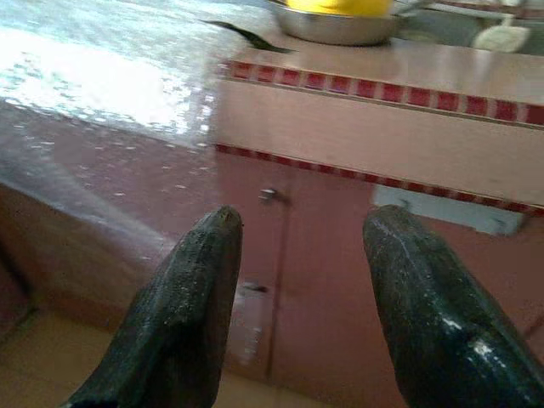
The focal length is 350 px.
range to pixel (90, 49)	29.2 cm.
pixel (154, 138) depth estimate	28.9 cm.
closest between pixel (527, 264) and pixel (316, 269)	Pixel (527, 264).
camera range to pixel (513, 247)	34.6 cm.
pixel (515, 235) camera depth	33.7 cm.
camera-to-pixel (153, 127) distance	28.4 cm.
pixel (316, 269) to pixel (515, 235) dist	22.6 cm.
